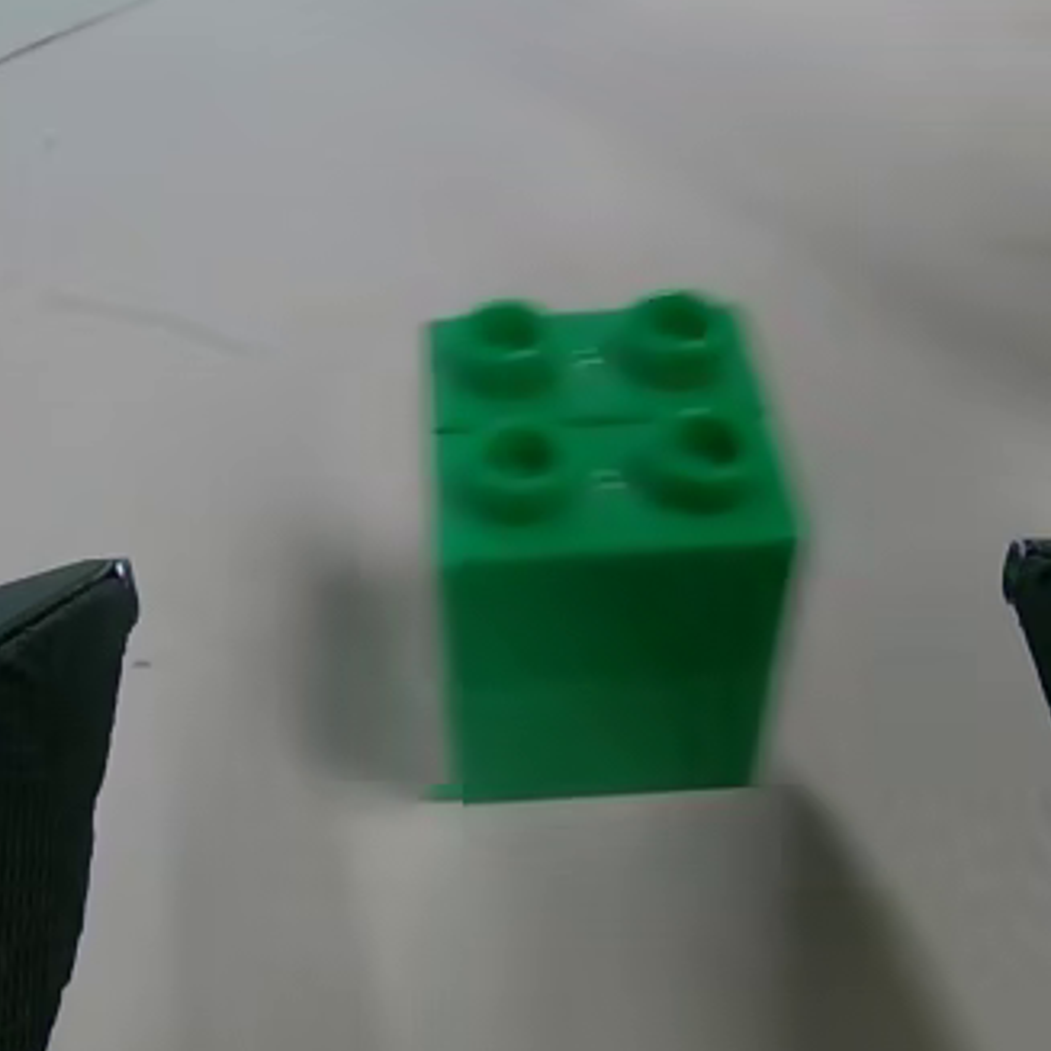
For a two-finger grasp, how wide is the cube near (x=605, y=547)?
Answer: 28 mm
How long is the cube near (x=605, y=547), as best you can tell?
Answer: 46 mm
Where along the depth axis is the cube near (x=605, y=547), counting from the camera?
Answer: 100 mm
